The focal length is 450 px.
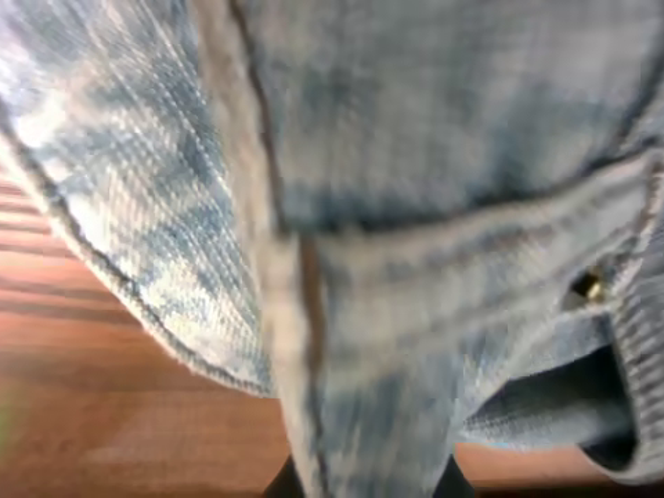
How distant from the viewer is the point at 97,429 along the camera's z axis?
0.16m

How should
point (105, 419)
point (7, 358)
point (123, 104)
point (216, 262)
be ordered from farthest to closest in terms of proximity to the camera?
point (105, 419) → point (7, 358) → point (216, 262) → point (123, 104)

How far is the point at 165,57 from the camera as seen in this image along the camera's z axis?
0.09m

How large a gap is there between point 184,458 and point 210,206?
0.389 feet

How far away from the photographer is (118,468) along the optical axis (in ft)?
0.59

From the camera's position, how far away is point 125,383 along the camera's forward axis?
15.1cm

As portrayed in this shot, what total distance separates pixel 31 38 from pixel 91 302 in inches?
2.68

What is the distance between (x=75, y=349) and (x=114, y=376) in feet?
0.05

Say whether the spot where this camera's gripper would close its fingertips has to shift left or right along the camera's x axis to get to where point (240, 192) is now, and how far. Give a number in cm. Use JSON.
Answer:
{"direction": "left", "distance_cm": 3.0}

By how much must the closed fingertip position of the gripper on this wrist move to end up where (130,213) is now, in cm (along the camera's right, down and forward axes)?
(-5.5, -4.2, 1.5)

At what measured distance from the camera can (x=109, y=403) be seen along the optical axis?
15.6 cm

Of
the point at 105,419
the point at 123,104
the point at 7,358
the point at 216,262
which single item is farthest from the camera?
the point at 105,419

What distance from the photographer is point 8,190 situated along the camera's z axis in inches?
4.23

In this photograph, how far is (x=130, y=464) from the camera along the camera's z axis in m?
0.18

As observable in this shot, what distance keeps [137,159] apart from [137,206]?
12 millimetres

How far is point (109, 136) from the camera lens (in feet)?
0.33

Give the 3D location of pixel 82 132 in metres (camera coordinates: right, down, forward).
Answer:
(-0.052, -0.025, 0.099)

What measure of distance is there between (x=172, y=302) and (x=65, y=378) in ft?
0.17

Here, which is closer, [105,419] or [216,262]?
[216,262]

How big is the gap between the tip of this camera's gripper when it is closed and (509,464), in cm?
15.4

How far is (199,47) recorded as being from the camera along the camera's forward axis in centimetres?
9.0

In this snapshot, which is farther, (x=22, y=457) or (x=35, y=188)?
(x=22, y=457)

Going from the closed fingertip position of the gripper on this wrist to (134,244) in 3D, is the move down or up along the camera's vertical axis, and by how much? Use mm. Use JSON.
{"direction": "up", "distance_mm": 35}

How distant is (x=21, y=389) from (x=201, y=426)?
0.06 m

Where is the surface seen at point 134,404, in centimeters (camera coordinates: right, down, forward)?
(-6.6, 5.3, 15.8)

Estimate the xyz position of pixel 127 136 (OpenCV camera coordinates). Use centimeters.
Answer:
(-4.3, -2.4, 10.0)

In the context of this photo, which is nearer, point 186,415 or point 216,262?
point 216,262
